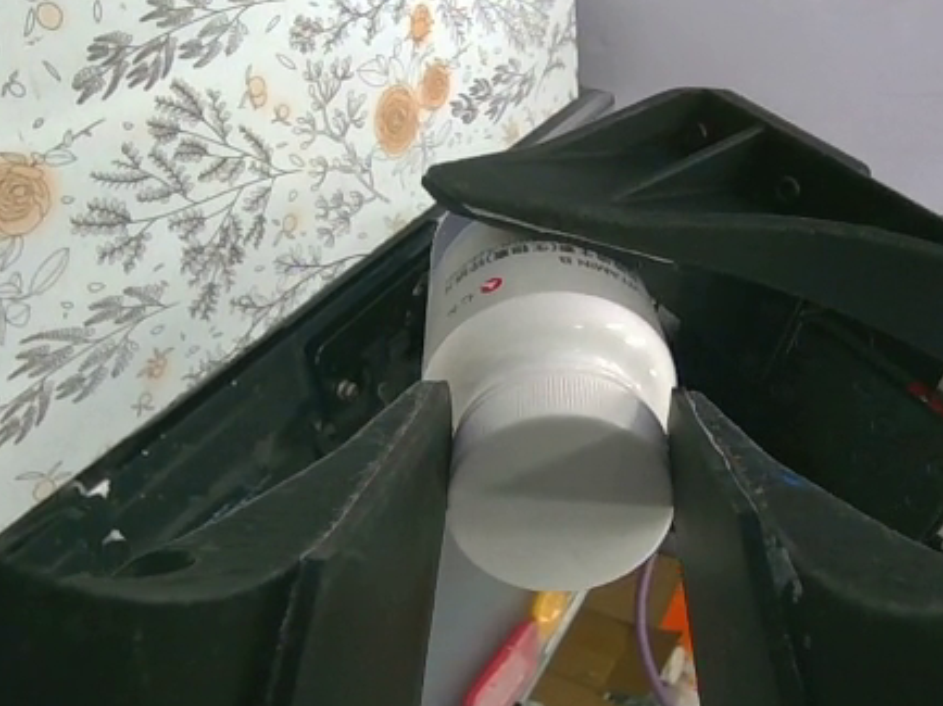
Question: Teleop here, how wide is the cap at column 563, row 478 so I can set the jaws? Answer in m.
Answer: roughly 0.025 meters

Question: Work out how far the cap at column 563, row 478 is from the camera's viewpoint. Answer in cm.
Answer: It's 13.9 centimeters away.

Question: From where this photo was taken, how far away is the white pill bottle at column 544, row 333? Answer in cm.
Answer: Estimated at 15.0 centimeters.

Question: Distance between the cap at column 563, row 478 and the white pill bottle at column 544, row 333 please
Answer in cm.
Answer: Somewhere around 2.6 centimeters.

